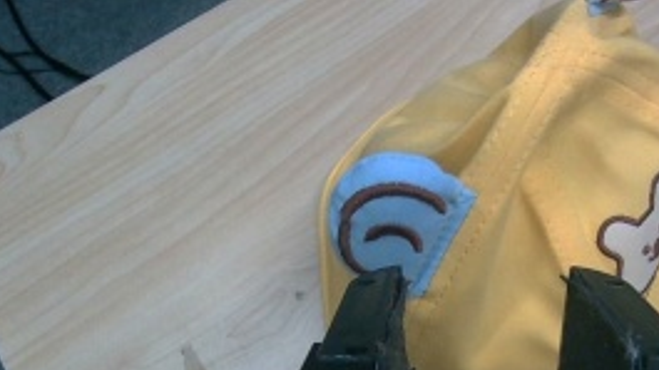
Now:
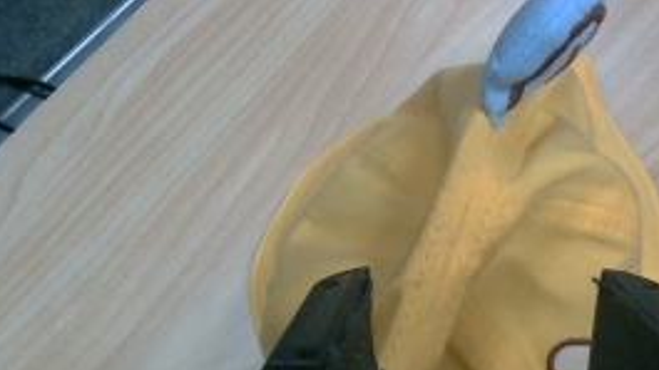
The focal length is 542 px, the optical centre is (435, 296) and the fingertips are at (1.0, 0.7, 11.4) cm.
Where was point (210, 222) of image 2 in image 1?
[293, 145]
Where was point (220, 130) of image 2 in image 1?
[317, 75]
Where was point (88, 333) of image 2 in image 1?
[162, 219]
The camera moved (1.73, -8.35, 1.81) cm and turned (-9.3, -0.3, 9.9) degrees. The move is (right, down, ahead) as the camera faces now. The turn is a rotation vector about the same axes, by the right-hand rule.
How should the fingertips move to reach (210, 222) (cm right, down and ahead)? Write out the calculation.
In image 1: (293, 145)
Lens distortion: small
Corrected for the turn = (293, 145) rotated by (9.3, 0.3, -9.9) degrees = (255, 74)
Parallax in y = 74 - 222 = -148 px
Pixels from centre = 74 - 296 = -222 px
Depth = (focal length × move down - pixels from centre × move ahead) / parallax = (542 × (-8.35) - (-222) × 1.81) / (-148) = (-4525.7 - (-401.82)) / (-148) = -4123.88 / (-148) = 27.9 cm
Right of the camera = (x - centre x) × depth / focal length = (210 - 435) × 27.9 / 542 = -11.6 cm
Down from the camera = (y - centre y) × depth / focal length = (222 - 296) × 27.9 / 542 = -3.8 cm
From the fingertips = (right, down, depth) - fingertips = (-11.6, -3.8, 27.9) - (1.0, 0.7, 11.4) = (-12.6, -4.5, 16.5) cm
Between the fingers? no
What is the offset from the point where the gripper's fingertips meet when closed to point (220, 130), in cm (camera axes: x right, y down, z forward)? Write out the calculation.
In image 1: (317, 75)
Lens distortion: small
Corrected for the turn = (317, 75) rotated by (9.3, 0.3, -9.9) degrees = (263, -9)
Parallax in y = -9 - 130 = -139 px
Pixels from centre = -9 - 296 = -305 px
Depth = (focal length × move down - pixels from centre × move ahead) / parallax = (542 × (-8.35) - (-305) × 1.81) / (-139) = (-4525.7 - (-552.05)) / (-139) = -3973.65 / (-139) = 28.6 cm
Right of the camera = (x - centre x) × depth / focal length = (220 - 435) × 28.6 / 542 = -11.3 cm
Down from the camera = (y - centre y) × depth / focal length = (130 - 296) × 28.6 / 542 = -8.8 cm
From the fingertips = (right, down, depth) - fingertips = (-11.3, -8.8, 28.6) - (1.0, 0.7, 11.4) = (-12.3, -9.5, 17.2) cm
Between the fingers? no
